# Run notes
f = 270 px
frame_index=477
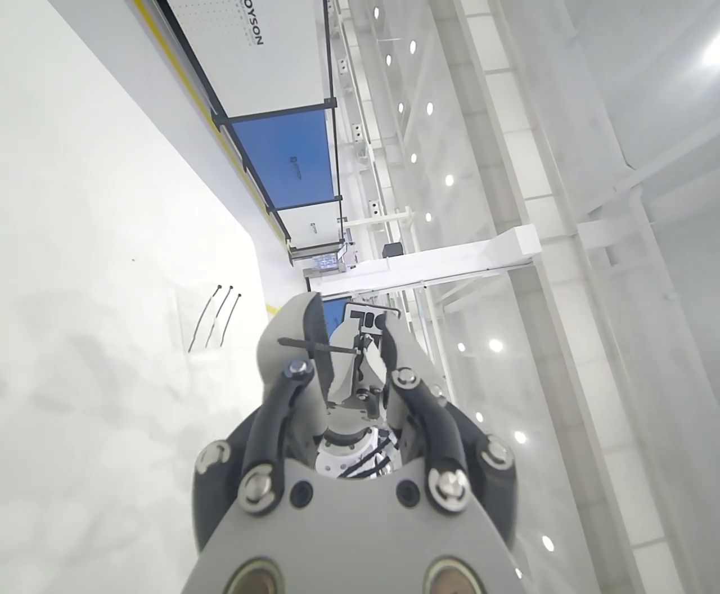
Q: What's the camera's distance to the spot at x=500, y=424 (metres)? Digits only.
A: 4.31
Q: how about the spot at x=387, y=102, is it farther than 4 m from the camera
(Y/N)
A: Y
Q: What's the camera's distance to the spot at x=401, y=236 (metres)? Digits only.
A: 5.74
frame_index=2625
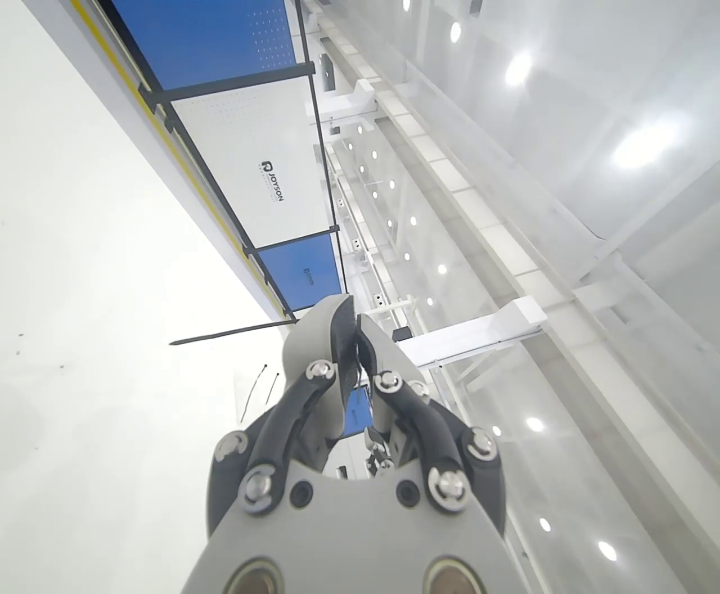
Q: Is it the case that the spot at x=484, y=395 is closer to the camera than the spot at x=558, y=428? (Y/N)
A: N
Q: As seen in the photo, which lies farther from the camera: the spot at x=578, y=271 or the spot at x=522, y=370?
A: spot at x=522, y=370
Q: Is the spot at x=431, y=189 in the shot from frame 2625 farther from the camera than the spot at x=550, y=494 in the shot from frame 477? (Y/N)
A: Y
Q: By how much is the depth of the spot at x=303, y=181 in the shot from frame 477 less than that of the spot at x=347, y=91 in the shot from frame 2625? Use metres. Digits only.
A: 3.13
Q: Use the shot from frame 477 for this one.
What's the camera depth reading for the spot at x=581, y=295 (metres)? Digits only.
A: 2.86
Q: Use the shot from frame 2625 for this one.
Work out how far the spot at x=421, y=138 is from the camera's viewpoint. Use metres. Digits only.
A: 4.58
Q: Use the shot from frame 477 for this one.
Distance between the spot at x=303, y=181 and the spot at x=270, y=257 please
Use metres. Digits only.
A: 0.85
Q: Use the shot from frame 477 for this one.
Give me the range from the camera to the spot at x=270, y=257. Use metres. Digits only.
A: 2.73
